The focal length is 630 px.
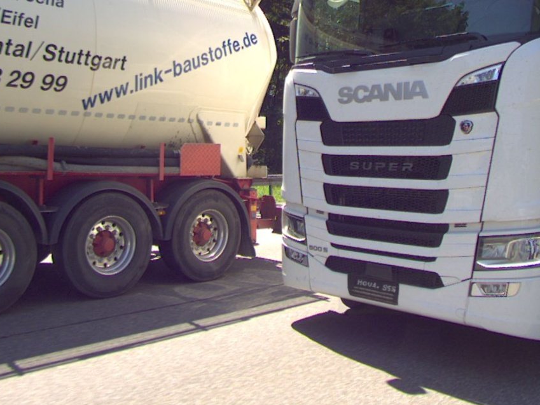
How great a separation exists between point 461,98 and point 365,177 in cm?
106

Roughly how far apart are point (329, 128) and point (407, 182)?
960 mm

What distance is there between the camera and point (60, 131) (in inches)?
249

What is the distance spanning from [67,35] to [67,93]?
1.83 feet

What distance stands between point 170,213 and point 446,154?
313cm

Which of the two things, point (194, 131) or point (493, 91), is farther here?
point (194, 131)

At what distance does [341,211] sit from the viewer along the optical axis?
18.5 ft

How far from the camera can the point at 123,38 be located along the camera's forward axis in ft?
20.9

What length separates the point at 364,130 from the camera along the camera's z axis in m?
5.43

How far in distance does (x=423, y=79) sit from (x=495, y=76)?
0.60m

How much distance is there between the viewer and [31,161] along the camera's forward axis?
582 centimetres

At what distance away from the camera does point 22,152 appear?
5.70 m

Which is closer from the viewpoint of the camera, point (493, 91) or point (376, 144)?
point (493, 91)

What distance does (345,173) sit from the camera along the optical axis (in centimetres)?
559

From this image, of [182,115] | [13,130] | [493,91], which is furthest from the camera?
[182,115]

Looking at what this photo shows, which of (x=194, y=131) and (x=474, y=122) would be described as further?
(x=194, y=131)

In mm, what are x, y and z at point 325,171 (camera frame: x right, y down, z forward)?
(498, -269, 5765)

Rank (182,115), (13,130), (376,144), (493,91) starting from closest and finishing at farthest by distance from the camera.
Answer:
(493,91) → (376,144) → (13,130) → (182,115)

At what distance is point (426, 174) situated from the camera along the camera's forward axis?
4.97 metres

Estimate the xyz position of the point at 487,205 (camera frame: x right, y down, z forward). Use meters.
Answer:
(1.53, 0.02, 4.61)

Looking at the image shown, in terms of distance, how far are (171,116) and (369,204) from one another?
270cm

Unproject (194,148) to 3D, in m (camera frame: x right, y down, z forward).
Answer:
(-0.86, -0.59, 7.11)

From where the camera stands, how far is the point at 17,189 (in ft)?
20.5
